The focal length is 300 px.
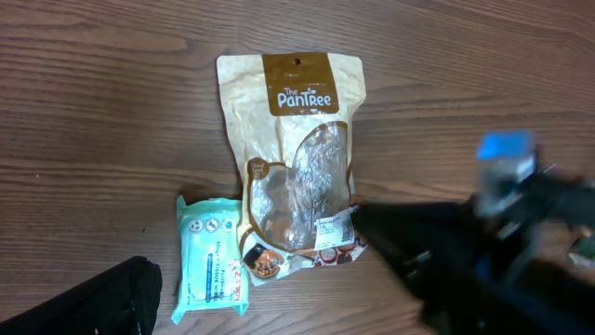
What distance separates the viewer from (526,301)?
6.8 centimetres

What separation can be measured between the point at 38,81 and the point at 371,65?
31.5 centimetres

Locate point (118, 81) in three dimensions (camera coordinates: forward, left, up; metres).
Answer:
(0.270, 0.162, 0.078)

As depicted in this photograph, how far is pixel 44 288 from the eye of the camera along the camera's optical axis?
278 mm

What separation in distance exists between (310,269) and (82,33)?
1.054 feet

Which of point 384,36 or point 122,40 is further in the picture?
point 384,36

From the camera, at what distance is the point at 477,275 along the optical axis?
8.1 cm

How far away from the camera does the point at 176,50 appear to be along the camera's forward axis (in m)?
0.279

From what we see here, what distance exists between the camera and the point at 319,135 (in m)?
0.291

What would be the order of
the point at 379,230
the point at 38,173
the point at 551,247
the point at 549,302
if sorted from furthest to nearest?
the point at 551,247 > the point at 38,173 > the point at 379,230 > the point at 549,302

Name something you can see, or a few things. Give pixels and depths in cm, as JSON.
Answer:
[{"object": "teal wipes pack", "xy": [211, 256], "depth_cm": 29.1}]

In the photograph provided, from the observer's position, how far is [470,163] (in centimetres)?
39.5

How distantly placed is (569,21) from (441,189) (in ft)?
0.961

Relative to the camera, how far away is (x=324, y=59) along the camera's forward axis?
30.6 centimetres

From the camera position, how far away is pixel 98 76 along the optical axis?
0.265 m

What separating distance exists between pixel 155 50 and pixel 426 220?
0.273 meters

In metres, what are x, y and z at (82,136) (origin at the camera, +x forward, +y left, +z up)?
(0.268, 0.194, 0.029)

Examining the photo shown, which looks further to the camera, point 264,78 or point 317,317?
point 317,317
